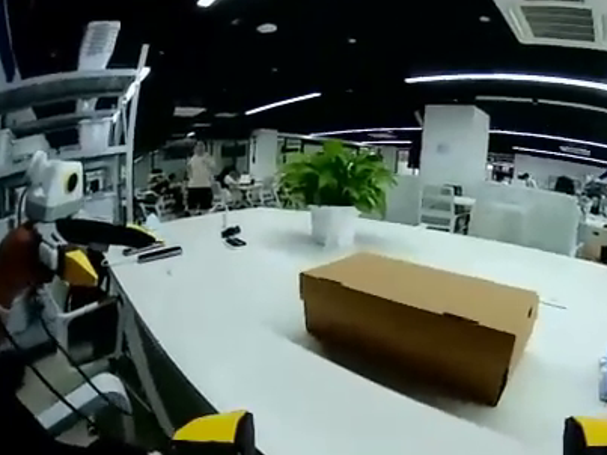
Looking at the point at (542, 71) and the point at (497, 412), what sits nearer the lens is the point at (497, 412).
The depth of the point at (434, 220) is 11.5 ft.
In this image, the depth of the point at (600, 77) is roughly 7.2 ft.
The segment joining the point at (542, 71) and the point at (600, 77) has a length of 2.4 ft.
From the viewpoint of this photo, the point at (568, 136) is 12.9 ft away.
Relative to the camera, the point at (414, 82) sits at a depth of 13.9 ft.
